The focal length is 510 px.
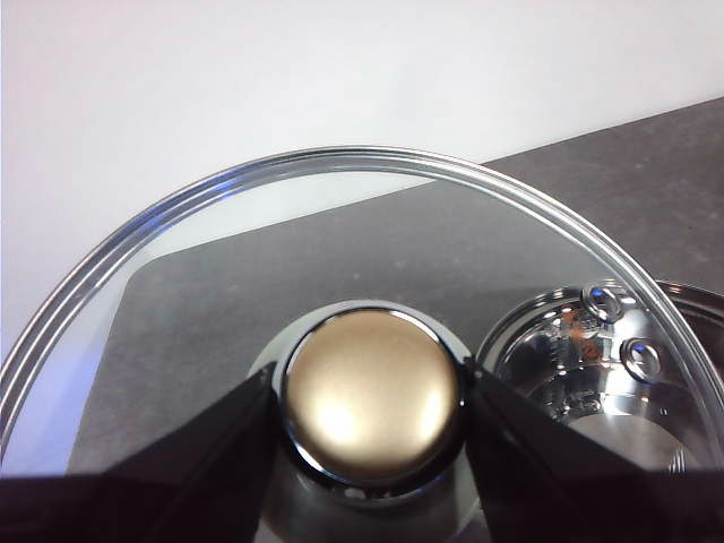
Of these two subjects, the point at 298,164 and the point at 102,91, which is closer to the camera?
the point at 298,164

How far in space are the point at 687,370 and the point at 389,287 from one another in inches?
21.46

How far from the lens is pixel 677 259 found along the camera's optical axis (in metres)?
0.63

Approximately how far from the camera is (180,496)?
2.91 inches

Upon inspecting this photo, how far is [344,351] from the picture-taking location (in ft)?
0.37

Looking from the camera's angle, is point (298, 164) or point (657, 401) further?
point (657, 401)

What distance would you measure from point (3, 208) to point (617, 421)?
86.5cm

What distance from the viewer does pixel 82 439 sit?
613 mm

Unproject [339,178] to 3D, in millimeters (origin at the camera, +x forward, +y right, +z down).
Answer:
(854, -51, -157)

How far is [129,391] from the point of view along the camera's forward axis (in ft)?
2.16

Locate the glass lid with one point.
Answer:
(171, 238)

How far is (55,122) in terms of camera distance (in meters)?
0.72

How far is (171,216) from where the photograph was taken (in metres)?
0.17

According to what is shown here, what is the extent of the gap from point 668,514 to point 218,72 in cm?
77.2

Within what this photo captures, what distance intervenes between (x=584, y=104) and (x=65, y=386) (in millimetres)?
919

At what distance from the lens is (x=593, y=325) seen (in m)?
0.43

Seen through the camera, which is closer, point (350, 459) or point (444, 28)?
point (350, 459)

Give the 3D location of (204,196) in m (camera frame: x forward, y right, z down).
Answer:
(0.172, -0.056, -0.025)

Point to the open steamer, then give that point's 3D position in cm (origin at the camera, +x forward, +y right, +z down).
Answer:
[588, 386], at (44.7, 18.9, 9.9)
